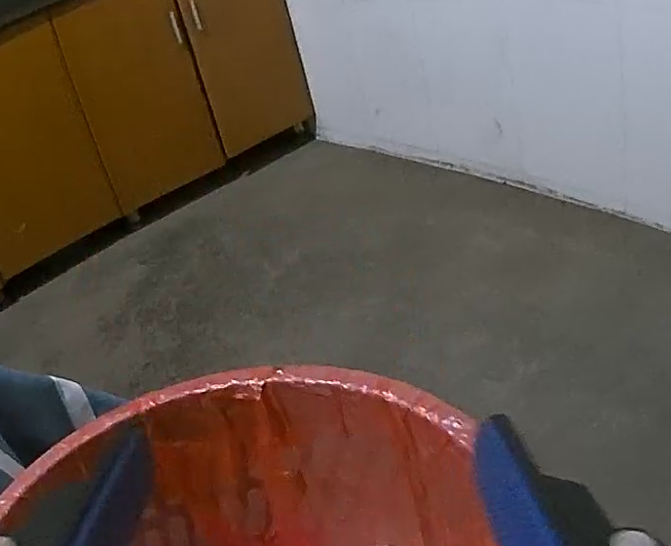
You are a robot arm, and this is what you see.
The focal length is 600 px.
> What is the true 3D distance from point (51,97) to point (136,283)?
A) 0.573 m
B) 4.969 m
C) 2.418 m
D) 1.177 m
A) 0.573 m
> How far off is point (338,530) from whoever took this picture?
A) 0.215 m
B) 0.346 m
B) 0.346 m
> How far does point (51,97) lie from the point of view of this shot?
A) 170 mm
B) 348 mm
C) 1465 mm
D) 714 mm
C) 1465 mm
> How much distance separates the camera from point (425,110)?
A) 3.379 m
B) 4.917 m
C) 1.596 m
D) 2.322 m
C) 1.596 m
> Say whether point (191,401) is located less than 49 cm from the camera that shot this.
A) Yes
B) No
A) Yes
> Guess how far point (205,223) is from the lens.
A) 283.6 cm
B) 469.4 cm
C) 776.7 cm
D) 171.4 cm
D) 171.4 cm
